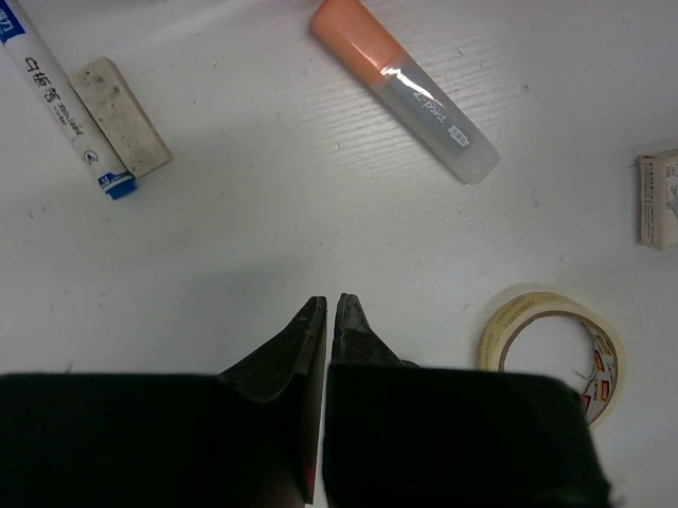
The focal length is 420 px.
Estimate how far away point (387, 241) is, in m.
0.23
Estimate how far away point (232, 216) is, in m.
0.22
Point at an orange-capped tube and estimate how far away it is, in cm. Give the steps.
Location: (344, 25)
Opposite edges: (387, 105), (424, 71)
Size in pixels = √((424 - 387)² + (105 - 71)²) = 50 px
Physical size ≈ 2.3 cm
Depth = focal length × physical size / size in pixels = 420 × 2.3 / 50 = 19.3 cm
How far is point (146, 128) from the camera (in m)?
0.20
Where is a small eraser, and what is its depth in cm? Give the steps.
Location: (104, 92)
Opposite edges: (101, 130), (140, 105)
Size in pixels = √((140 - 101)² + (130 - 105)²) = 46 px
Physical size ≈ 2.2 cm
Depth = focal length × physical size / size in pixels = 420 × 2.2 / 46 = 20.1 cm
